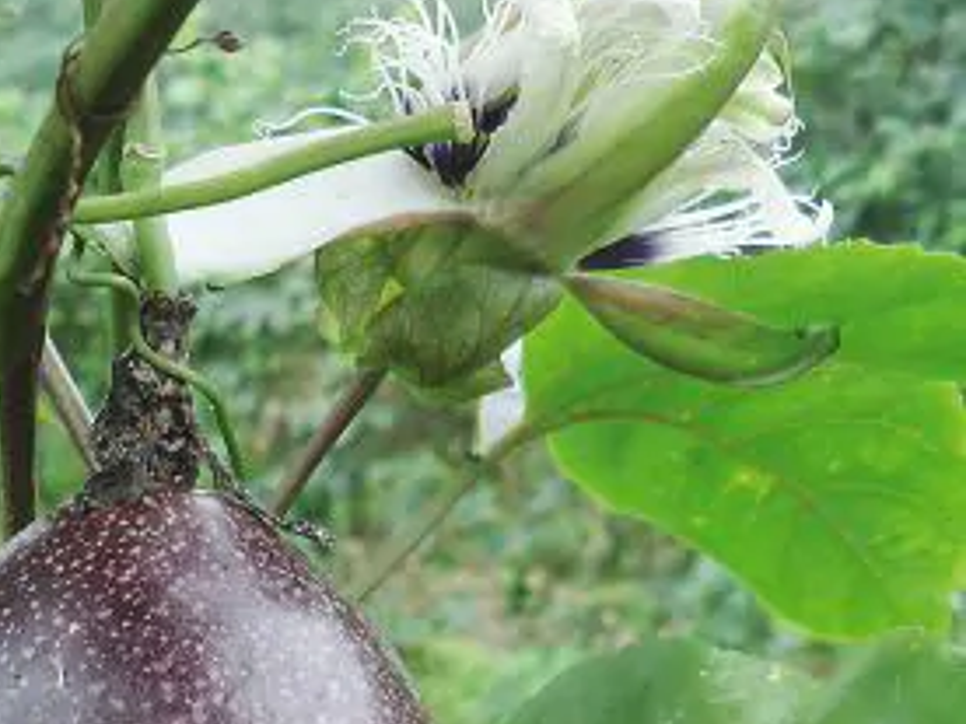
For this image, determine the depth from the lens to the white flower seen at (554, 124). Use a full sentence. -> The distance between the lens and the white flower seen at (554, 124) is 0.304 metres.
